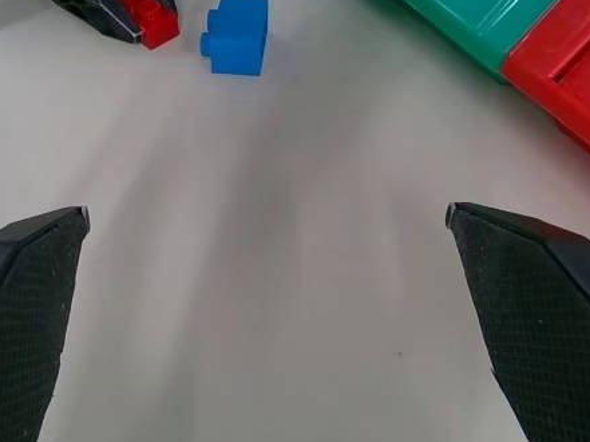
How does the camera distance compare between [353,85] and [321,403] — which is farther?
[353,85]

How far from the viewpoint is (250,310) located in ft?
0.492

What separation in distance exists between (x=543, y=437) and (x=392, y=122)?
5.27 inches

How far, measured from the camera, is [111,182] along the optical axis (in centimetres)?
17.7

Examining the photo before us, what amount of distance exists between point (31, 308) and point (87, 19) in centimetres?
18.3

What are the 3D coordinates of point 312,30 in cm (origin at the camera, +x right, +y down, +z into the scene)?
(0.8, -8.4, 22.8)

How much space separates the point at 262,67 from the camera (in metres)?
0.213

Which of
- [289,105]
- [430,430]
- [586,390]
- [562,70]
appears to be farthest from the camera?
[289,105]

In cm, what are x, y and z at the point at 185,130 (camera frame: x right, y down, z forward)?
(-4.1, -3.3, 19.2)

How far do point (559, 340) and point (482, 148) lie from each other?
125mm

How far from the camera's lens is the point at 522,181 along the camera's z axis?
18.0 centimetres

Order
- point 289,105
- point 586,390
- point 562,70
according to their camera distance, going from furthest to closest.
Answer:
1. point 289,105
2. point 562,70
3. point 586,390

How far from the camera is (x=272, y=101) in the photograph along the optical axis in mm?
202

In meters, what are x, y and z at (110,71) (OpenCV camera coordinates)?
(-0.077, -0.062, 0.210)

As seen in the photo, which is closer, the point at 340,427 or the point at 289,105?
the point at 340,427

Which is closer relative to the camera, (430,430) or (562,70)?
(430,430)

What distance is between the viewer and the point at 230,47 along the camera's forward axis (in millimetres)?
196

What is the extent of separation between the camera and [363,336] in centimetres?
14.6

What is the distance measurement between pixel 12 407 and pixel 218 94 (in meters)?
0.154

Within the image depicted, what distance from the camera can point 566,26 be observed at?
0.163m

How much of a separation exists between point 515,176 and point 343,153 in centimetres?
5.7

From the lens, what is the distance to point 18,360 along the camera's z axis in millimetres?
70

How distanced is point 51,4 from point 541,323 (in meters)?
0.252
